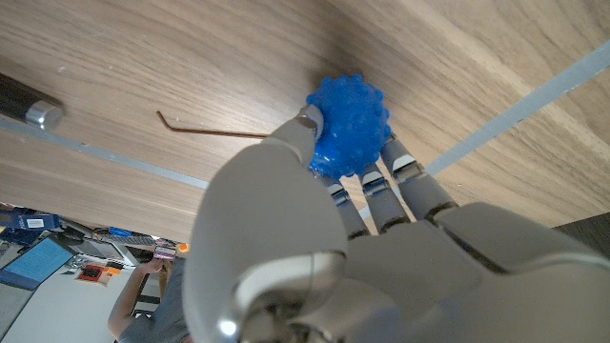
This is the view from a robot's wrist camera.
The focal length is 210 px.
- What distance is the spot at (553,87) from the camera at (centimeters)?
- Somewhere near 12.6 centimeters.
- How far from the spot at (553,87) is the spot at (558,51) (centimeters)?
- Just about 2.3 centimeters.
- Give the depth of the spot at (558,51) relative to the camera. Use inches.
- It's 4.4 inches away.
